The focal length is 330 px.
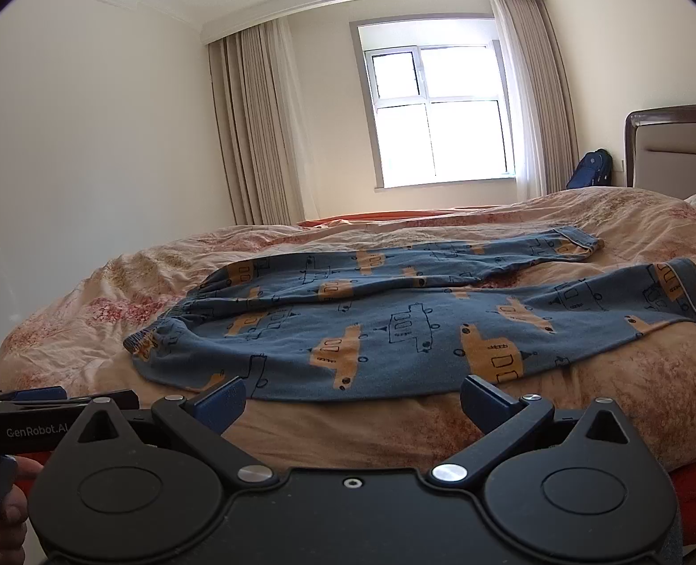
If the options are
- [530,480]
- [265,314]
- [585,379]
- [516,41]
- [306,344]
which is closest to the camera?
[530,480]

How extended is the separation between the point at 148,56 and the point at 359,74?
1.77 meters

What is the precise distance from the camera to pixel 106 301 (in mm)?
535

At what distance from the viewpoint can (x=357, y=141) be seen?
2714 mm

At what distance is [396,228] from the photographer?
0.74 meters

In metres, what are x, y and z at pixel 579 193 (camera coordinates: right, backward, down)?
(0.560, -0.642, -0.225)

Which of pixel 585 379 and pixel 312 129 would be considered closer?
pixel 585 379

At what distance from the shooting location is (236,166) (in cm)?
278.4

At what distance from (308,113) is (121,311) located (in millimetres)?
2678

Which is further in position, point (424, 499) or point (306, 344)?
point (306, 344)

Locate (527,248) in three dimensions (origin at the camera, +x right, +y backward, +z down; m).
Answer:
(0.280, -0.465, -0.056)

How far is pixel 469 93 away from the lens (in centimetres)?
297.3

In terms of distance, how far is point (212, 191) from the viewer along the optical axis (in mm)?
2608

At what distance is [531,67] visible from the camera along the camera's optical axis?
2.07 metres

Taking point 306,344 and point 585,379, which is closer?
point 585,379

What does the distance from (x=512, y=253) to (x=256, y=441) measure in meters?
0.44

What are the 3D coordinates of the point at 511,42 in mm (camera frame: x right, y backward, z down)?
(1378, -2034, -2084)

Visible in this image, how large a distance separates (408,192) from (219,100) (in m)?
1.95

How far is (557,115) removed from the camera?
2.16 metres

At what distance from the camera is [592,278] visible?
286mm

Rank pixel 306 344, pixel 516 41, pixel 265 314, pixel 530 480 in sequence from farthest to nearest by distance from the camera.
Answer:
pixel 516 41
pixel 265 314
pixel 306 344
pixel 530 480

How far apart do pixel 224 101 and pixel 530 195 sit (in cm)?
284.3

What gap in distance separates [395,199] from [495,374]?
2722mm
